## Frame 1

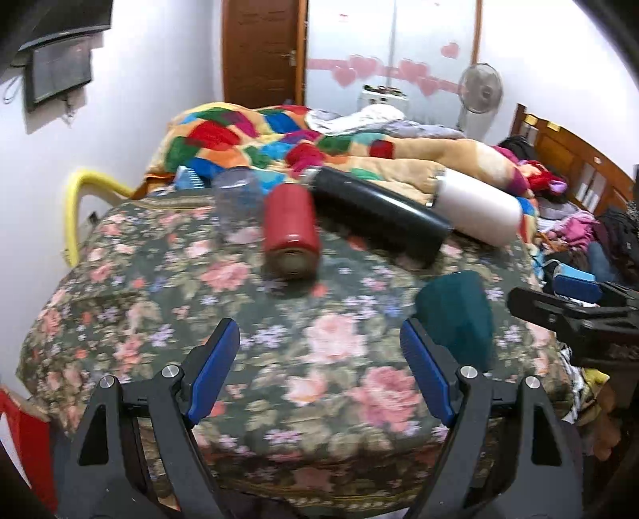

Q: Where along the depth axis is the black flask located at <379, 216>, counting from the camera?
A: 28.0 centimetres
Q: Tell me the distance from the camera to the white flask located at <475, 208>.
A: 28.3 centimetres
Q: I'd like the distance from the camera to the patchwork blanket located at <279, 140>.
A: 81.1 centimetres
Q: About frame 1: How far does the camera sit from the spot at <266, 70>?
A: 203.6 centimetres
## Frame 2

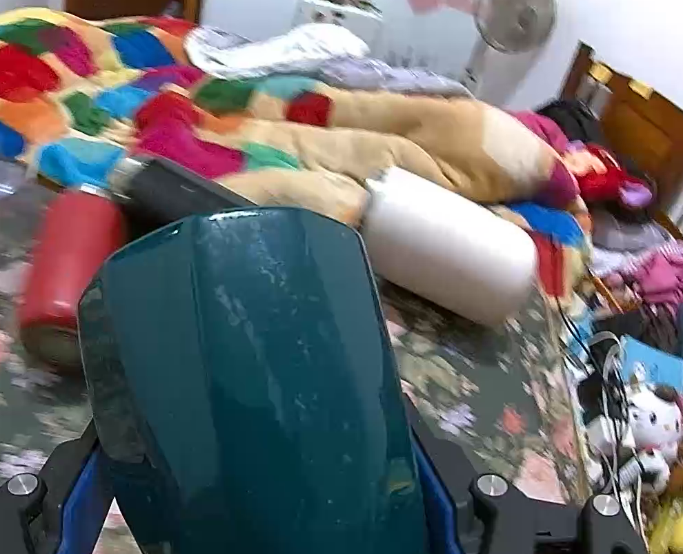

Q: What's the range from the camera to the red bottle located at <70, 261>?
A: 20.5 centimetres
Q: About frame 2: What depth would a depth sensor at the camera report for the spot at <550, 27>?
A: 150.6 centimetres
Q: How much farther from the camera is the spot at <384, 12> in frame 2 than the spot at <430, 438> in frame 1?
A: 169.6 centimetres
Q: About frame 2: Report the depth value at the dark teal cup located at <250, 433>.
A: 6.2 centimetres
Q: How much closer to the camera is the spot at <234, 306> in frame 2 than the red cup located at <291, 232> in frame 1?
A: 17.4 centimetres
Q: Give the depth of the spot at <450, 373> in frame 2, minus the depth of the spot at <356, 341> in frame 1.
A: 8.3 centimetres
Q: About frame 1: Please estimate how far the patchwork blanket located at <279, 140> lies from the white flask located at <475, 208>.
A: 73.2 centimetres
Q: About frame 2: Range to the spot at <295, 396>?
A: 6.6 centimetres
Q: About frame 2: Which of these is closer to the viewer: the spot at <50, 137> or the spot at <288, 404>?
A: The spot at <288, 404>
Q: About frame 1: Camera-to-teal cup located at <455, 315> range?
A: 17.3 centimetres
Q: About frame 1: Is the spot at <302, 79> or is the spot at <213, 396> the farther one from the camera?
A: The spot at <302, 79>
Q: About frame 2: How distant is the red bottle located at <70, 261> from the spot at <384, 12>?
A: 215.5 centimetres
